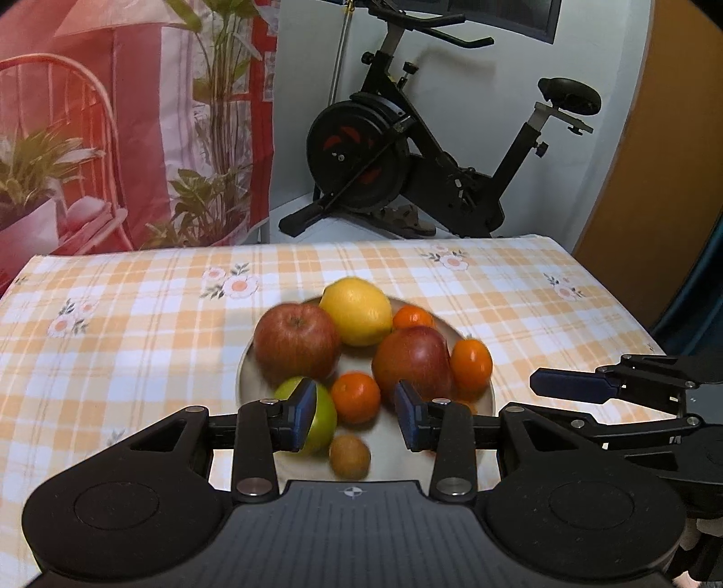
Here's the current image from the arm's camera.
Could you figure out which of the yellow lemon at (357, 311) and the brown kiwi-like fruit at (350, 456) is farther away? the yellow lemon
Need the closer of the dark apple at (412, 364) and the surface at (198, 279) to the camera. the dark apple at (412, 364)
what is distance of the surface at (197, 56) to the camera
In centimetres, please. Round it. about 51 centimetres
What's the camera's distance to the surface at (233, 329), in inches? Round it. about 12 inches
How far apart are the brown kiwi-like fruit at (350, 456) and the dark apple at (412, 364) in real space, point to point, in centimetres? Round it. about 7 centimetres
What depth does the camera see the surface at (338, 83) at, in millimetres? about 1382 millimetres
